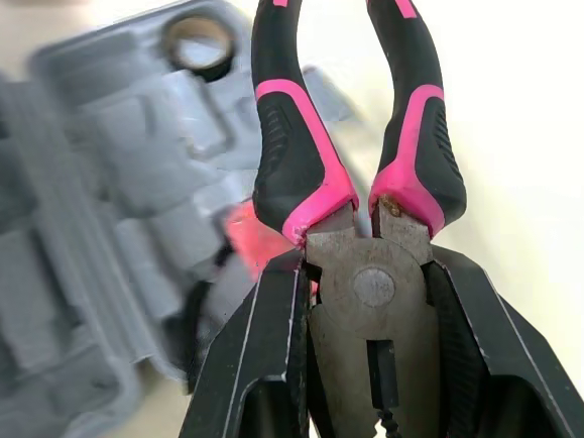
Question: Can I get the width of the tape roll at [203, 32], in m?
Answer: Best guess: 0.043 meters.

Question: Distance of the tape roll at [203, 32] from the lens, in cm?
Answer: 24.0 centimeters.

